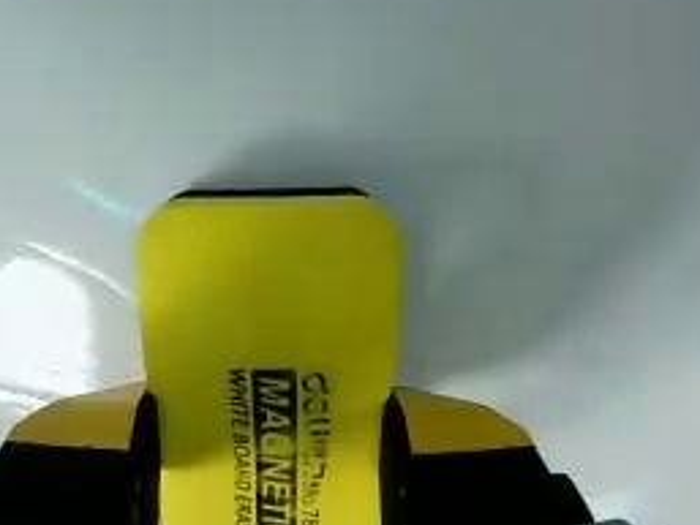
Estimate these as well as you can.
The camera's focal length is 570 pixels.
- distance from camera to the spot at pixel <230, 428>: 102 mm
- the spot at pixel <644, 518> observed depth: 163 mm
- the spot at pixel <39, 20> z-depth: 113 mm
- the spot at pixel <178, 428> depth: 101 mm
- farther object (the spot at pixel <249, 265> | the spot at pixel <91, 276>): the spot at pixel <91, 276>
- the spot at pixel <213, 183> distance to camera: 126 mm
- the spot at pixel <178, 428> → the spot at pixel <644, 518> length: 157 mm
- d(the spot at pixel <91, 276>, the spot at pixel <39, 20>): 64 mm
